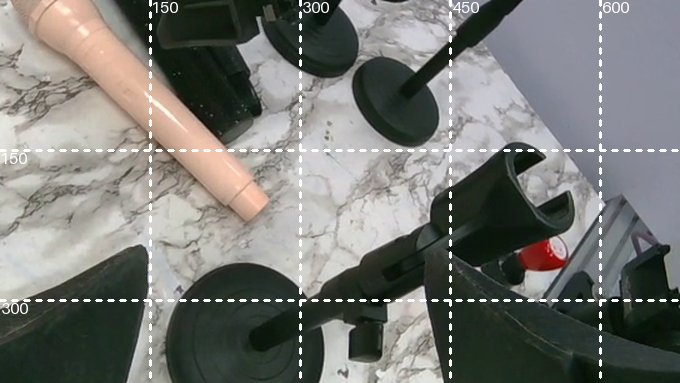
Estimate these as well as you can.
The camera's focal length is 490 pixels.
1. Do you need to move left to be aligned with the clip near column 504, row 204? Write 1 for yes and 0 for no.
0
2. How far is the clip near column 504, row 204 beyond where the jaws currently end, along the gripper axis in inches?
1.4
